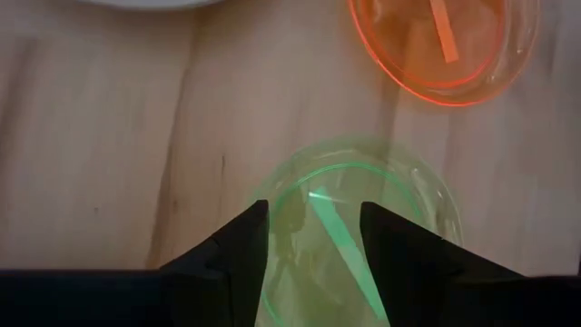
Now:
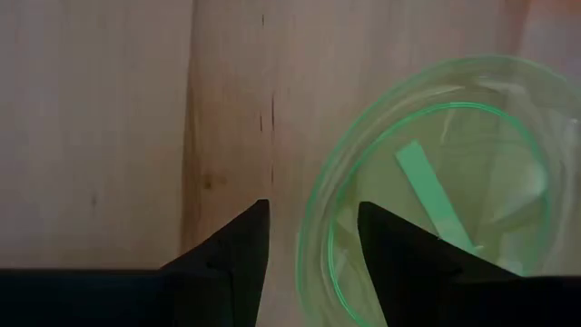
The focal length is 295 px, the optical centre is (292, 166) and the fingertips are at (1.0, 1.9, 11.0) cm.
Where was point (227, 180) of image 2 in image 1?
[189, 200]
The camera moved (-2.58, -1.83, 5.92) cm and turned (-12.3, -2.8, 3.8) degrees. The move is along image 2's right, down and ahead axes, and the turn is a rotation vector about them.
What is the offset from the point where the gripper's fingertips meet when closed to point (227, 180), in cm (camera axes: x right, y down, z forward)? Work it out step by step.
Match in image 1: (189, 200)
Lens distortion: small
Corrected for the turn = (189, 200) rotated by (12.3, 2.8, -3.8) degrees = (206, 143)
Shift in y = 143 − 180 = -37 px
Pixels from centre = 143 − 166 = -23 px
Depth = (focal length × move down − pixels from centre × move ahead) / shift = (295 × (-1.83) − (-23) × 5.92) / (-37) = (-539.85 − (-136.16)) / (-37) = -403.69 / (-37) = 10.9 cm
Right of the camera = (x − centre x) × depth / focal length = (227 − 292) × 10.9 / 295 = -2.4 cm
Down from the camera = (y − centre y) × depth / focal length = (180 − 166) × 10.9 / 295 = 0.5 cm
Offset = (right, down, depth) − fingertips = (-2.4, 0.5, 10.9) − (1.0, 1.9, 11.0) = (-3.4, -1.4, -0.1) cm
Between the fingers? maybe
